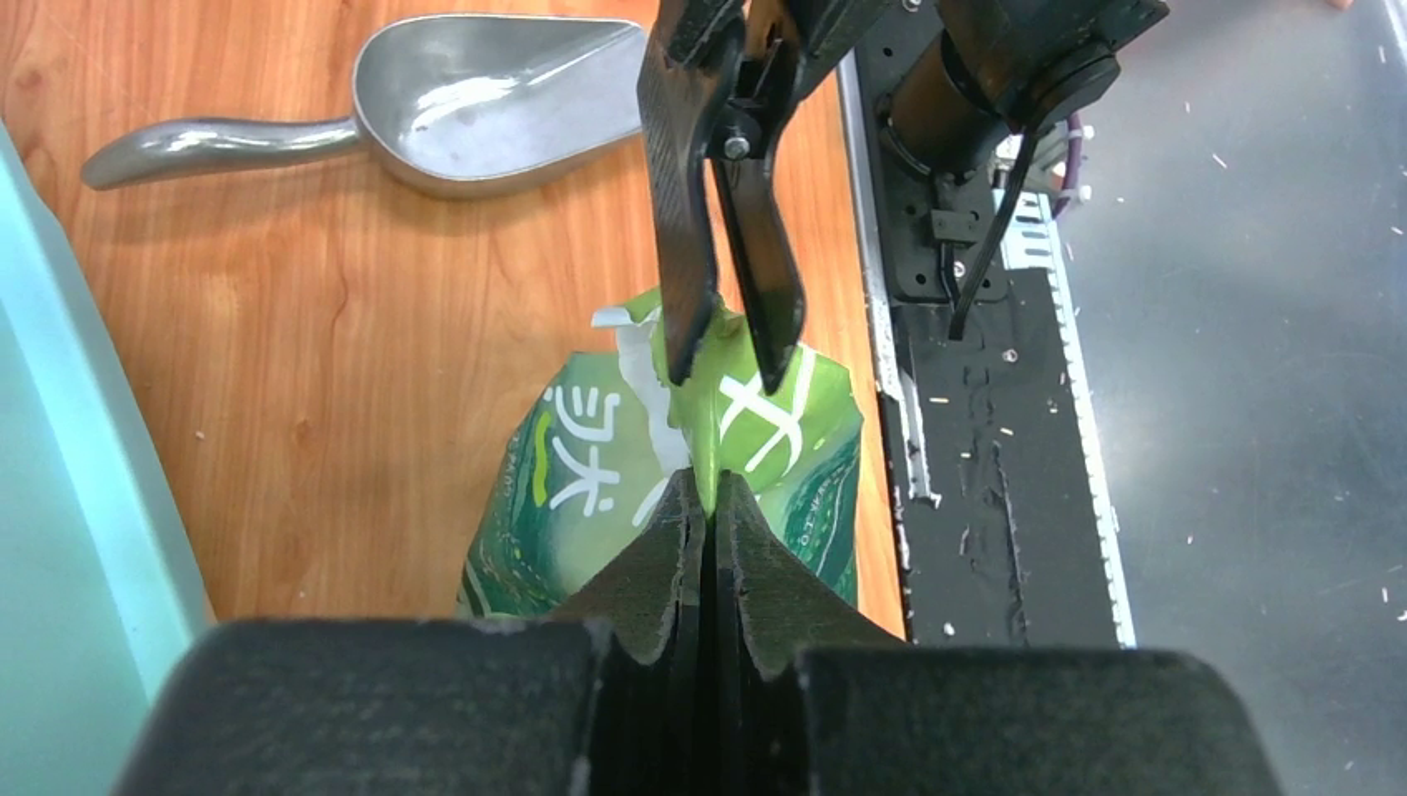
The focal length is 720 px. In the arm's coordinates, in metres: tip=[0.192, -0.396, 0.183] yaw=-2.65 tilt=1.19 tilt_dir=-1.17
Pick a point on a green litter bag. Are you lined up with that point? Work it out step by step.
Green litter bag: pixel (618, 427)
Where the gripper would land if lowered vertically: (620, 553)
Gap right in the picture ≈ -0.017 m
Gap up in the picture ≈ 0.017 m
Picture right, in the arm's axes = (cos(yaw), sin(yaw)) = (cos(-2.65), sin(-2.65)) = (-0.882, -0.472)
Picture up, in the arm's axes = (-sin(yaw), cos(yaw)) = (0.472, -0.882)
Move = gap right × picture right + gap up × picture up = -0.017 × (-0.882, -0.472) + 0.017 × (0.472, -0.882) = (0.023, -0.007) m
Target = tip + move = (0.192, -0.396) + (0.023, -0.007) = (0.215, -0.403) m
Length of the move = √(0.023² + (-0.007)²) = 0.024 m
Lined up (within 0.02 m)? 0.024 ≥ 0.02, so no
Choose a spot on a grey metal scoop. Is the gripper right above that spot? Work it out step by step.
Grey metal scoop: pixel (490, 95)
Where the gripper would land if lowered vertically: (620, 553)
Gap right in the picture ≈ -0.072 m
Gap up in the picture ≈ 0.210 m
Picture right, in the arm's axes = (cos(yaw), sin(yaw)) = (cos(-2.65), sin(-2.65)) = (-0.882, -0.472)
Picture up, in the arm's axes = (-sin(yaw), cos(yaw)) = (0.472, -0.882)
Move = gap right × picture right + gap up × picture up = -0.072 × (-0.882, -0.472) + 0.210 × (0.472, -0.882) = (0.163, -0.151) m
Target = tip + move = (0.192, -0.396) + (0.163, -0.151) = (0.355, -0.547) m
Length of the move = √(0.163² + (-0.151)²) = 0.222 m
Lined up (within 0.02 m)? 0.222 ≥ 0.02, so no
